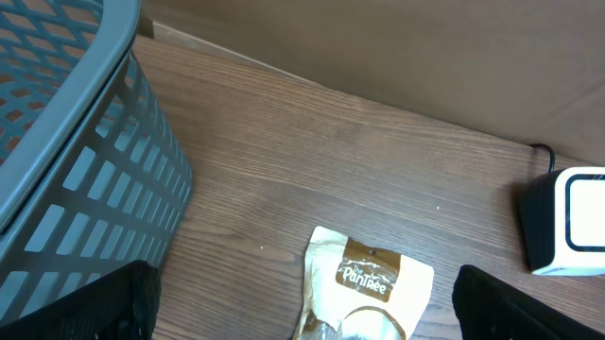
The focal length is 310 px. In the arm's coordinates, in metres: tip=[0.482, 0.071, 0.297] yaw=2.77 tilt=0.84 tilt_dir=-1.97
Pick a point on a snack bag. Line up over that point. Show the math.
Snack bag: pixel (369, 284)
Going straight down, the gripper lands at: (293, 289)
Error right in the picture ~ 0.087 m
Error up in the picture ~ 0.005 m
Picture right, in the arm's axes = (cos(yaw), sin(yaw)) = (cos(2.77), sin(2.77)) = (-0.932, 0.363)
Picture up, in the arm's axes = (-sin(yaw), cos(yaw)) = (-0.363, -0.932)
Move = error right * picture right + error up * picture up = 0.087 * (-0.932, 0.363) + 0.005 * (-0.363, -0.932) = (-0.083, 0.027) m
New position = tip + move = (0.482, 0.071) + (-0.083, 0.027) = (0.399, 0.098) m
Length of the move = sqrt((-0.083)**2 + 0.027**2) = 0.087 m
Lined up before the move (within 0.02 m)? 0.087 >= 0.02, so no
